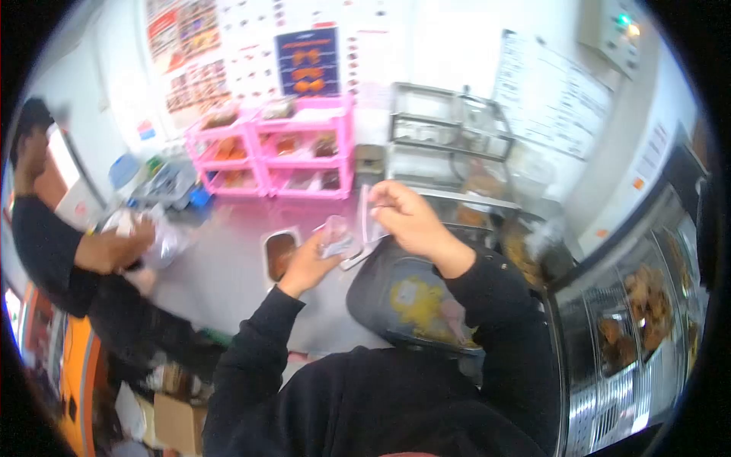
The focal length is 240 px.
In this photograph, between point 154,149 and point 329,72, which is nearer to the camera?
point 329,72

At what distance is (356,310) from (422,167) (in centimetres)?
57.9

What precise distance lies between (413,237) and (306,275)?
193mm

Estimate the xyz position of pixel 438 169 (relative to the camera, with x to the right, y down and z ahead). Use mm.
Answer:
(309, -241, 843)

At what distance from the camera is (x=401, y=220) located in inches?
10.01

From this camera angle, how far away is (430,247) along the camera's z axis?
261mm

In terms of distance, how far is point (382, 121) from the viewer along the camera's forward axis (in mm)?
721

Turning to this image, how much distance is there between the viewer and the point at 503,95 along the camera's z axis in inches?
23.02

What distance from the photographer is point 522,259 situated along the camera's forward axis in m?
0.62

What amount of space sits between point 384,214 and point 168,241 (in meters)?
0.71

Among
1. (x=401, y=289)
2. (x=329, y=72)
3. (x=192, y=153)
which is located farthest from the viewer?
(x=192, y=153)

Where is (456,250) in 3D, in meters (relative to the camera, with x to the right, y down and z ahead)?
(0.119, 0.021, 0.264)

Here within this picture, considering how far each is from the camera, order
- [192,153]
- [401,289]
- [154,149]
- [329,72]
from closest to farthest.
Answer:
[401,289] < [329,72] < [192,153] < [154,149]

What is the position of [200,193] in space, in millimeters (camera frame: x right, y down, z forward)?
(-681, -171, 838)

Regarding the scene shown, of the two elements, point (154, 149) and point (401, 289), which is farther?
point (154, 149)

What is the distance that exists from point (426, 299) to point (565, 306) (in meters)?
0.39

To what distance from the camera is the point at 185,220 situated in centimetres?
87.0

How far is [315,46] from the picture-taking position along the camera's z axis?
564mm

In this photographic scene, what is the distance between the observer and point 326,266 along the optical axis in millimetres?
382

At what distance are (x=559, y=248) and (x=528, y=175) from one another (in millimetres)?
292

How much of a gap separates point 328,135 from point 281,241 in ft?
1.33

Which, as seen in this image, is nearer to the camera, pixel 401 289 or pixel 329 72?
pixel 401 289

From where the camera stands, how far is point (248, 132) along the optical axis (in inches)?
25.17
